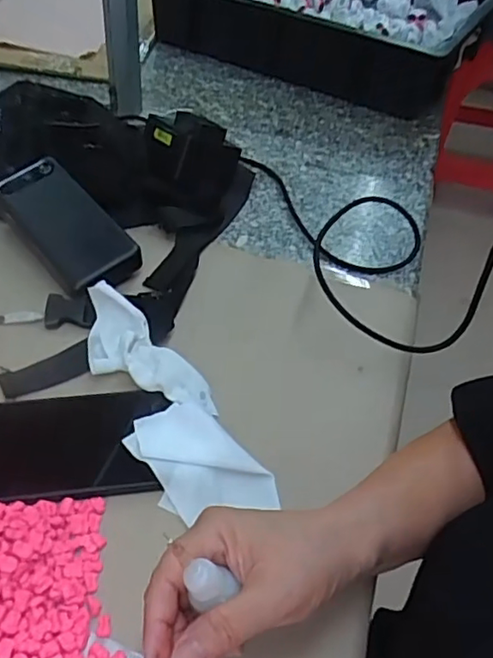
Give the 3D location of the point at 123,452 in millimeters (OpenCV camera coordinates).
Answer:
(-84, 85, 395)

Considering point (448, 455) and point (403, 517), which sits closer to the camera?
point (403, 517)

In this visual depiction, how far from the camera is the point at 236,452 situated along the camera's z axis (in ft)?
1.308

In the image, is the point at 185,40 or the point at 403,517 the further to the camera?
the point at 185,40

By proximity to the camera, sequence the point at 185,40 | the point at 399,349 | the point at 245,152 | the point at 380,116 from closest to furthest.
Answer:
the point at 399,349
the point at 245,152
the point at 380,116
the point at 185,40

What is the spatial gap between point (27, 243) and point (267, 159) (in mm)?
303

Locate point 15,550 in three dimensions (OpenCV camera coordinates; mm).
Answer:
(-133, 127, 325)

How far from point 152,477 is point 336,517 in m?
0.128

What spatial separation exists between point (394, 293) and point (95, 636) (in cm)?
38.2

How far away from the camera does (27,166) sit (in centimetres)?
56.0

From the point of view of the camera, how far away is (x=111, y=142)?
1.874ft

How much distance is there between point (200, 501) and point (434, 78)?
674 mm

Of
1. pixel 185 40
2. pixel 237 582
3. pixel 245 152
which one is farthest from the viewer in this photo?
pixel 185 40

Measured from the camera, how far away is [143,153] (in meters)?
0.578

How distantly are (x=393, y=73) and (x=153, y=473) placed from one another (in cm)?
64.9

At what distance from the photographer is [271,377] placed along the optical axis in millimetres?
482

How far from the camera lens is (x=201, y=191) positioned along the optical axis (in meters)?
0.589

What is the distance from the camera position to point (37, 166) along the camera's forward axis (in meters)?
0.559

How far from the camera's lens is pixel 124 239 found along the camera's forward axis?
0.515m

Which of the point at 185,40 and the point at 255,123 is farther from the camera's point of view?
the point at 185,40

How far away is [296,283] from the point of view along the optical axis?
544 mm

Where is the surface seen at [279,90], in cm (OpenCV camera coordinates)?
(4.5, -33.2, 84.2)

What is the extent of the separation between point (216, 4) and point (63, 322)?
577mm
